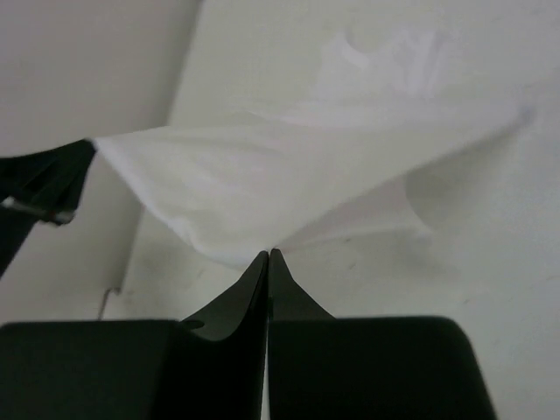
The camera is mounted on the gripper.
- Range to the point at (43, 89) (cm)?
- That's 64.9 cm.
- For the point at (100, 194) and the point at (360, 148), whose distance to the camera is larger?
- The point at (100, 194) sits farther back.
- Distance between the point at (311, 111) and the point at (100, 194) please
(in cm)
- roughly 53.3 cm
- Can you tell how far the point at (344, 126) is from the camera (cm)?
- Roughly 39.2 cm from the viewpoint.
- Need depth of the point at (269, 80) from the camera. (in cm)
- Maybe 53.7 cm.
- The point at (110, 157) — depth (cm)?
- It's about 34.0 cm away.
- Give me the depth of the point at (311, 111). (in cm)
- Roughly 43.6 cm from the viewpoint.
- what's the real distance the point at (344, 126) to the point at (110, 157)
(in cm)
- 25.1 cm
